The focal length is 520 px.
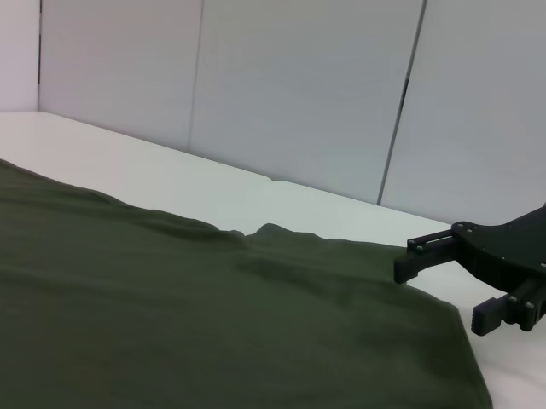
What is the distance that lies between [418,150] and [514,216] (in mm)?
162

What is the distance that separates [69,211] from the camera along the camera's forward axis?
581mm

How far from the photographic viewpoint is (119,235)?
537 mm

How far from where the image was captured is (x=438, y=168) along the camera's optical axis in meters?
0.769

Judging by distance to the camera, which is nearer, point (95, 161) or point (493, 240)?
point (493, 240)

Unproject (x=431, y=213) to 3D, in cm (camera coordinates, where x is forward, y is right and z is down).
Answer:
(78.9, 24.8, 0.9)

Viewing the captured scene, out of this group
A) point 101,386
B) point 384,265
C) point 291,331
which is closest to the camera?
point 101,386

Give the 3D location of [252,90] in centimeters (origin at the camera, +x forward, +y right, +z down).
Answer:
(87.3, -2.5, -19.7)

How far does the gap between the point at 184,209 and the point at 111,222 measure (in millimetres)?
109

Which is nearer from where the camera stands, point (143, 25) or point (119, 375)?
point (119, 375)

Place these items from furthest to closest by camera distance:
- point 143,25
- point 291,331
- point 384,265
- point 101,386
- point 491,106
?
point 143,25 > point 491,106 > point 384,265 > point 291,331 > point 101,386

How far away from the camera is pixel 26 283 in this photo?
1.368 feet

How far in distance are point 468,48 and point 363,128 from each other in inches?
7.08

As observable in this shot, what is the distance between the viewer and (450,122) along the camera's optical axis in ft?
2.454

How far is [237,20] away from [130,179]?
1.066 ft

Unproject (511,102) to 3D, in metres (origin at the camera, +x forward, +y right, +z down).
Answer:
(0.709, 0.330, -0.142)

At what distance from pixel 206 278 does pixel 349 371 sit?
0.162 metres

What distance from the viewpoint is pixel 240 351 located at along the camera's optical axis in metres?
0.368

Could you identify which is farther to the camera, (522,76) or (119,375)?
(522,76)

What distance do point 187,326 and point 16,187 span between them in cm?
36.3

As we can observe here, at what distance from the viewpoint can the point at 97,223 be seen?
55.9cm

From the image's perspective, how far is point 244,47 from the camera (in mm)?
861

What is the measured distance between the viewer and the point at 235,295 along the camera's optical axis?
447 millimetres
